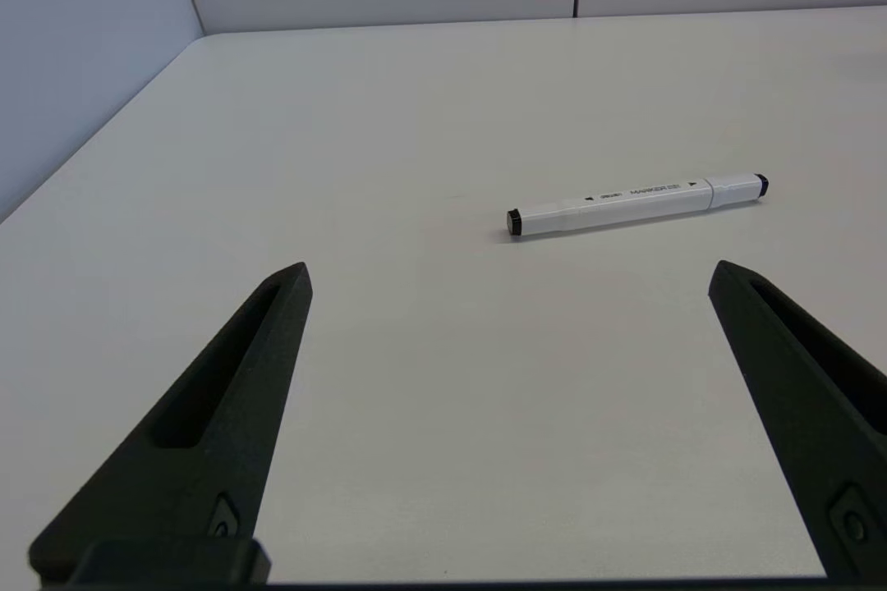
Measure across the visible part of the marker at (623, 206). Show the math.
Actual span: about 15.4 cm
Opposite edges: (506, 224), (767, 185)
Span in the image = sqrt((767 - 506)^2 + (224 - 185)^2) = 264 px
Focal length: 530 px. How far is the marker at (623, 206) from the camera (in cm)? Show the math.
Distance = focal length * actual span / span in the image = 530 * 15.4 / 264 = 30.9 cm
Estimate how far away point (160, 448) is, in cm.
7.3
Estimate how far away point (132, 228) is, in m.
0.32
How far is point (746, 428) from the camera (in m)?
0.20
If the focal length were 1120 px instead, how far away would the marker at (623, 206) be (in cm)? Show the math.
Distance = focal length * actual span / span in the image = 1120 * 15.4 / 264 = 65.3 cm
